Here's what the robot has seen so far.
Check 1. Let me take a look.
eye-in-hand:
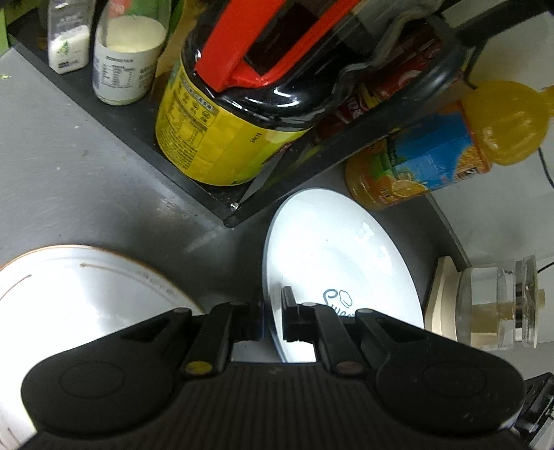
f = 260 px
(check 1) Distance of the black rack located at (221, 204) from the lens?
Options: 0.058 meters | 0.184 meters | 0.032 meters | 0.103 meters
0.184 meters
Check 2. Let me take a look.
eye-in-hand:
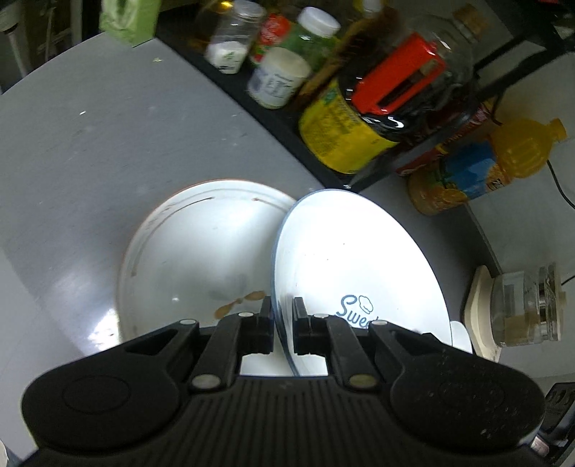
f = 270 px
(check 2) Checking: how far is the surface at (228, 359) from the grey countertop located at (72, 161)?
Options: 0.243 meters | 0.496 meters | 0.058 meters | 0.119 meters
0.243 meters
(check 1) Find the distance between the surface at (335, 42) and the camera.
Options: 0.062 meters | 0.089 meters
0.089 meters
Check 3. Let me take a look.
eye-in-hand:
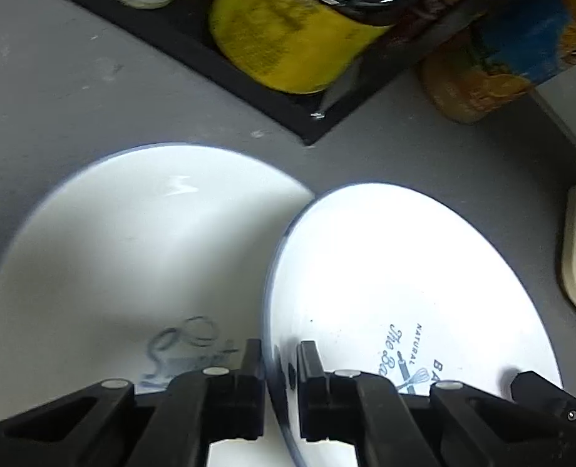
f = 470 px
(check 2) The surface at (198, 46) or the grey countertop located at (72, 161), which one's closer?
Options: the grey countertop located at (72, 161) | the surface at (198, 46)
the grey countertop located at (72, 161)
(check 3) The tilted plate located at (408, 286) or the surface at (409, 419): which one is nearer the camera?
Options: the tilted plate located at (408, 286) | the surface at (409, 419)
the surface at (409, 419)
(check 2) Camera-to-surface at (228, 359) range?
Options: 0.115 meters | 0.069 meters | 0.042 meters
0.069 meters
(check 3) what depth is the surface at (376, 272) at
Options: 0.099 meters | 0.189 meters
0.189 meters
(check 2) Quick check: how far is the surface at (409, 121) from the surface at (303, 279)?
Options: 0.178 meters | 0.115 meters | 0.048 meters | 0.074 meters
0.178 meters
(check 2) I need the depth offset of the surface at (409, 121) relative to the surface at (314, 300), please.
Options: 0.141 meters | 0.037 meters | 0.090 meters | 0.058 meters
0.037 meters
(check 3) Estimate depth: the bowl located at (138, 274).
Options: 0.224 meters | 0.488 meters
0.224 meters
